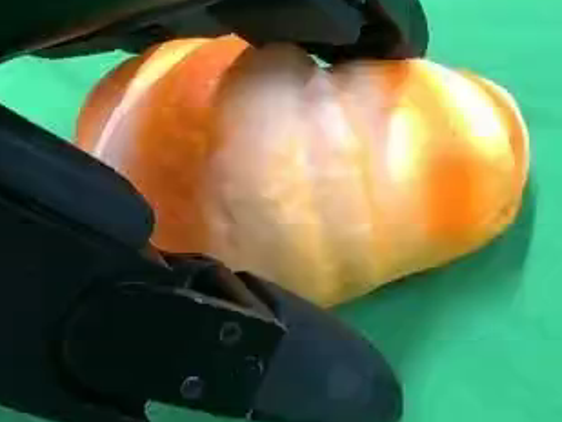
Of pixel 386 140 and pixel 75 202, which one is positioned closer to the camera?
pixel 75 202

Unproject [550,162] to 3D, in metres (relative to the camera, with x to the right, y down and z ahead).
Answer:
(0.072, -0.013, 0.190)

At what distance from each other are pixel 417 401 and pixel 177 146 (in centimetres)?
6.5

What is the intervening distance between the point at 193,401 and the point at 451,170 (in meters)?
0.072

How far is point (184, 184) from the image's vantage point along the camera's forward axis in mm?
132

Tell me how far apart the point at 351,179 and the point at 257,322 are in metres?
0.047

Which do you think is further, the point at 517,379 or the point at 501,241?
the point at 501,241

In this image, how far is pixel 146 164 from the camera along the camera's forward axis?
0.135 meters

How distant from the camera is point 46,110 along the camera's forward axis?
25.9 centimetres

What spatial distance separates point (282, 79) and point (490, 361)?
68 millimetres

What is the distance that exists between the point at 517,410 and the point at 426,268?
0.034m

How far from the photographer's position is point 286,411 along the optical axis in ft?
0.320

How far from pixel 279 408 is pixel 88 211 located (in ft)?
0.119

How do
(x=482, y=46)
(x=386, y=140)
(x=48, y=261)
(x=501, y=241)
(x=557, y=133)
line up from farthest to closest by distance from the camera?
(x=482, y=46), (x=557, y=133), (x=501, y=241), (x=386, y=140), (x=48, y=261)

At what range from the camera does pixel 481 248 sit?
167 mm

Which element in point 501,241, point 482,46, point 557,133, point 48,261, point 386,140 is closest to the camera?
point 48,261

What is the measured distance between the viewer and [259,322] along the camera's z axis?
0.093 m

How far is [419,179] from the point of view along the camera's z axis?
13.7cm

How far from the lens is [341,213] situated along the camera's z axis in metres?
0.132

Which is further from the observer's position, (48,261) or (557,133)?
(557,133)

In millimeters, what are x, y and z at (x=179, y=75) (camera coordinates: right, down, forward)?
(-19, -26, 136)

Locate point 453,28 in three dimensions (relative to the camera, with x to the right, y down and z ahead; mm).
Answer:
(64, -68, 262)

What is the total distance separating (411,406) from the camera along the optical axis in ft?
0.445
